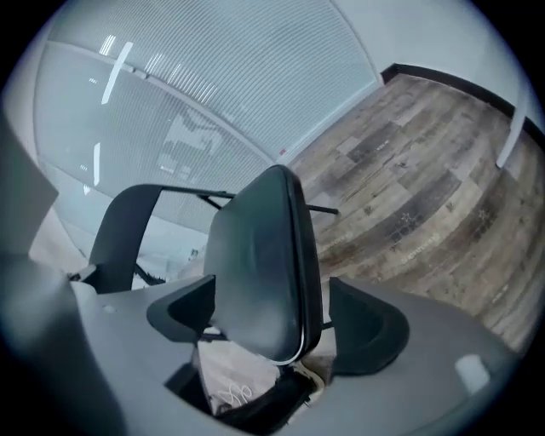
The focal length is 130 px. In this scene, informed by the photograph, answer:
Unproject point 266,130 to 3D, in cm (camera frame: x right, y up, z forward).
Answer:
(-4.1, 57.6, 77.3)

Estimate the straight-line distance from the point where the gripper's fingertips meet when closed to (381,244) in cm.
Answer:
51.7

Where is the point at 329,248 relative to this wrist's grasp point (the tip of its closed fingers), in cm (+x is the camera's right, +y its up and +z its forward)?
(26.3, -9.2, 43.5)

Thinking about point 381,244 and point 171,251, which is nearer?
point 381,244

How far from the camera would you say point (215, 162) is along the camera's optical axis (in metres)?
0.865

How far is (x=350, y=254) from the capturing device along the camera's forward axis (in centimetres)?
46.9

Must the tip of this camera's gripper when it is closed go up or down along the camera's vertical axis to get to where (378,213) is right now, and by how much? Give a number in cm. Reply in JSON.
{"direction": "up", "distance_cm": 6.5}

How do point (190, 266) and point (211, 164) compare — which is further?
point (190, 266)

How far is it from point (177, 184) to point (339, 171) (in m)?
1.184

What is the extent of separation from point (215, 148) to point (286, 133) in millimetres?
512

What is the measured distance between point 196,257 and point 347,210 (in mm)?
1965

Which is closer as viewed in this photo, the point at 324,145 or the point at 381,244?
the point at 381,244

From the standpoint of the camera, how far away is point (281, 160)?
954mm

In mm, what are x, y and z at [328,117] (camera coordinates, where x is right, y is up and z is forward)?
(409, 719, 761)

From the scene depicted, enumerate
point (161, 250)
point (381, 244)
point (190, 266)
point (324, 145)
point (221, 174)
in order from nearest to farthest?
point (381, 244), point (324, 145), point (221, 174), point (161, 250), point (190, 266)

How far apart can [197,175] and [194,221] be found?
56.9 cm

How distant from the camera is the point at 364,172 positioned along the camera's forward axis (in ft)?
1.763

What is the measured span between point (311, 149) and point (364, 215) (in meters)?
0.619

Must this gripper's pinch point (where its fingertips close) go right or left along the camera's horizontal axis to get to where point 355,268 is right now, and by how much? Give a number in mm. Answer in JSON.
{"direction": "right", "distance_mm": 335}

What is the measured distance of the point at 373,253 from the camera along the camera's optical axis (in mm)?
408

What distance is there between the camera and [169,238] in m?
1.337

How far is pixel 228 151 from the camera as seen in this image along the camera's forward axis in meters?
0.829

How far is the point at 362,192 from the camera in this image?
51.7 centimetres

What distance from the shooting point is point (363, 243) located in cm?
44.8

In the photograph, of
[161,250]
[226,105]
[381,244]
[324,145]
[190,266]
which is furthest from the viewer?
[190,266]

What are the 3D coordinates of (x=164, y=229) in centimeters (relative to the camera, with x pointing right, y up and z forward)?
(-123.5, -15.4, 122.1)

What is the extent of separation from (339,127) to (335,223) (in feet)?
2.335
